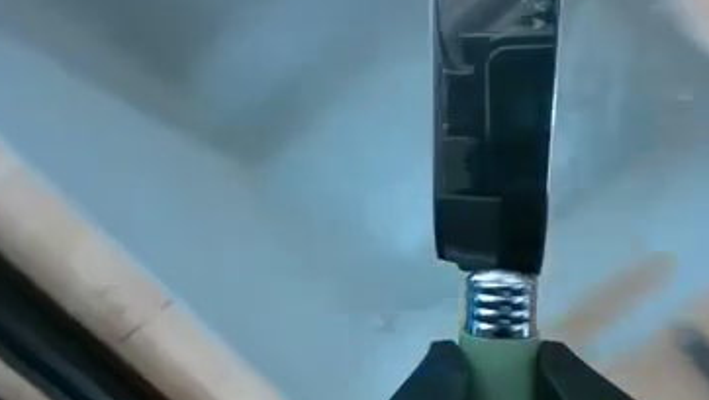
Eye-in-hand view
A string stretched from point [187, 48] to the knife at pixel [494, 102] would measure 148 millimeters.
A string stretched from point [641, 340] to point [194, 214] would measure 173 millimeters.
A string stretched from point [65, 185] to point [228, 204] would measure 59 millimeters.
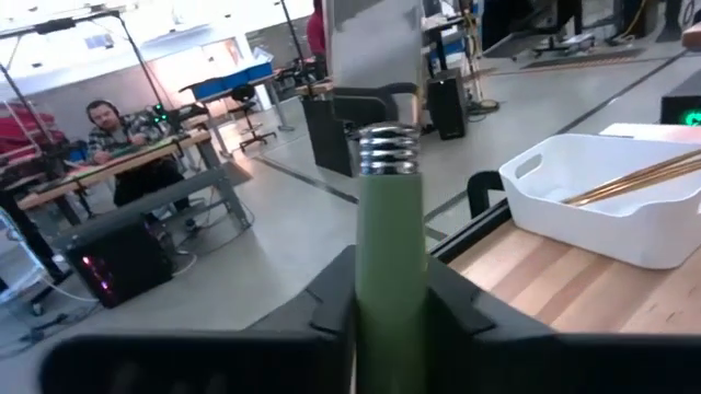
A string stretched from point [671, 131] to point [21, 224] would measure 3633 millimeters.
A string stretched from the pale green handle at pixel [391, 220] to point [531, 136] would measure 3377 millimeters.
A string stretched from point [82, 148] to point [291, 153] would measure 2303 millimeters.
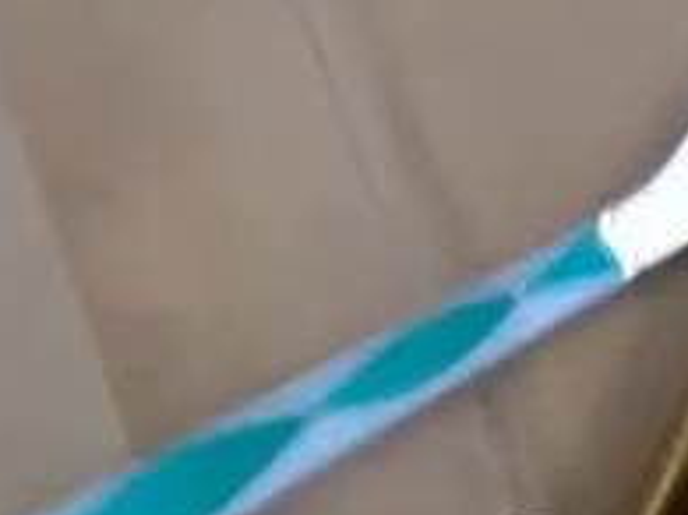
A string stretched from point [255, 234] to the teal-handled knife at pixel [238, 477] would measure 25 millimeters.
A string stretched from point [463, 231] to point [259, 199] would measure 22 millimeters.
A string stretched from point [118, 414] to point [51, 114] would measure 33 millimeters.
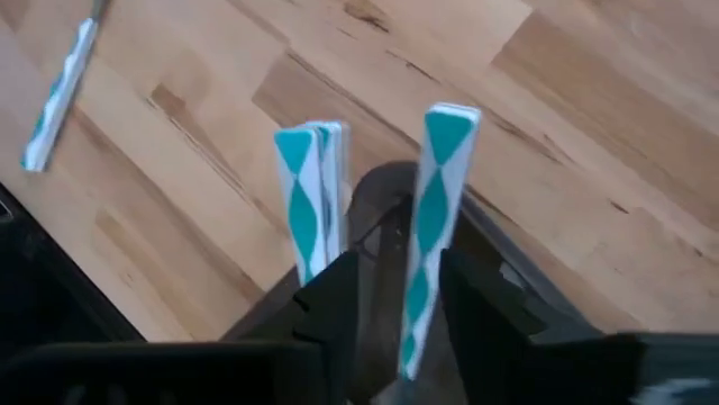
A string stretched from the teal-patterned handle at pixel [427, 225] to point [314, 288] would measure 51 millimeters.
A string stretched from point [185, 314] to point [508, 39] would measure 262 millimeters.
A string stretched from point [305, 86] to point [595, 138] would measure 159 millimeters.
